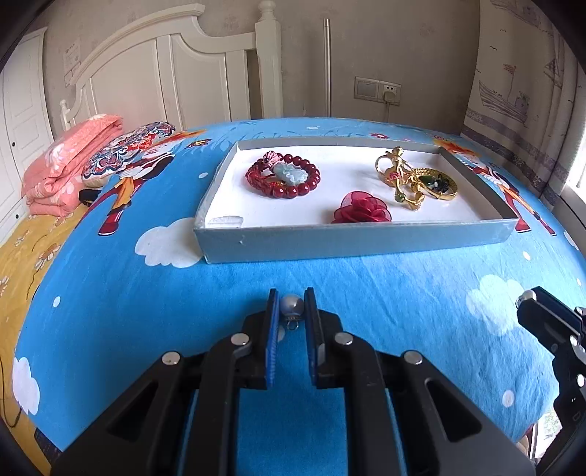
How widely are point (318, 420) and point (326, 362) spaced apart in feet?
0.141

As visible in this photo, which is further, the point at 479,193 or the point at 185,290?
the point at 479,193

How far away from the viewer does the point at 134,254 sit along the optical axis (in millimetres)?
164

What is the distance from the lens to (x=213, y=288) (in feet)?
0.461

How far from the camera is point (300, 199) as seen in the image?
0.206m

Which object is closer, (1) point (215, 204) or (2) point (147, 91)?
(1) point (215, 204)

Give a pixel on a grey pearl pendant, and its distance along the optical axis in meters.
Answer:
(292, 307), 0.118 meters

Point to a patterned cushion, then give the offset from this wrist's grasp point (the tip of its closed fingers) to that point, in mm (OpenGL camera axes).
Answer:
(128, 150), offset (-465, 292, -350)

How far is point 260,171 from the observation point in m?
0.230

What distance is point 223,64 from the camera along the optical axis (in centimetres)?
61.3

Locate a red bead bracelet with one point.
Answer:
(282, 176)

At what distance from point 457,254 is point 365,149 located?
176mm

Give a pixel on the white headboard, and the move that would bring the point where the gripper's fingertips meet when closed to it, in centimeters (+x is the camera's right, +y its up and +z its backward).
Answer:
[176,73], offset (-46.9, 71.2, -50.5)

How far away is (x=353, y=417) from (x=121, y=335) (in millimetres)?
147

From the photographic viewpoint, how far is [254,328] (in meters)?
0.090

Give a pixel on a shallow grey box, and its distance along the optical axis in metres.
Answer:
(352, 240), 0.143 metres

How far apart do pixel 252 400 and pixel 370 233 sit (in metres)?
0.119

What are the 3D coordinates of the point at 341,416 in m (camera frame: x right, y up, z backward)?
(0.023, -0.084, -0.082)

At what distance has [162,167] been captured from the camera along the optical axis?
289mm

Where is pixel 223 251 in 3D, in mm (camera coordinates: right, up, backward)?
(-46, -7, -146)

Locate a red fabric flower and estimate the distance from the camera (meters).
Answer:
[362,209], 0.159 meters

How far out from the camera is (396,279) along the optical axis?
141 mm

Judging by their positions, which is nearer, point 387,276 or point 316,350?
point 316,350
